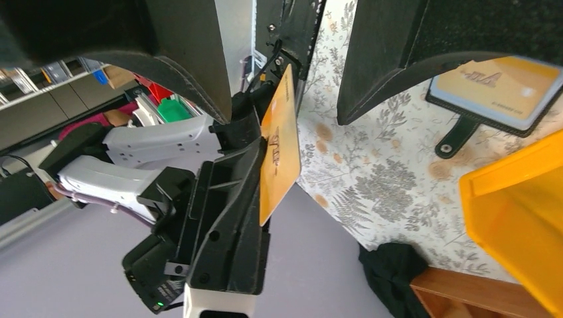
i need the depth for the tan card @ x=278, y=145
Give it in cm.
16.1
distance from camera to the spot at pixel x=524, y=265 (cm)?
29.2
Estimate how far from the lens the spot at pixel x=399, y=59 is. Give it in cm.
7.3
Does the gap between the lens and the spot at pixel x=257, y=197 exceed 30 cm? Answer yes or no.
no
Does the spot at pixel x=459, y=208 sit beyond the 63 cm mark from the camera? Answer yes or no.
no
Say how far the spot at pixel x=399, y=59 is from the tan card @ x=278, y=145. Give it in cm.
9.5
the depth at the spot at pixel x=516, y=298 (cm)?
37.7
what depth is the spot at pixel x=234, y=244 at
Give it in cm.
21.8
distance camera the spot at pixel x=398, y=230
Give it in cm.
52.6
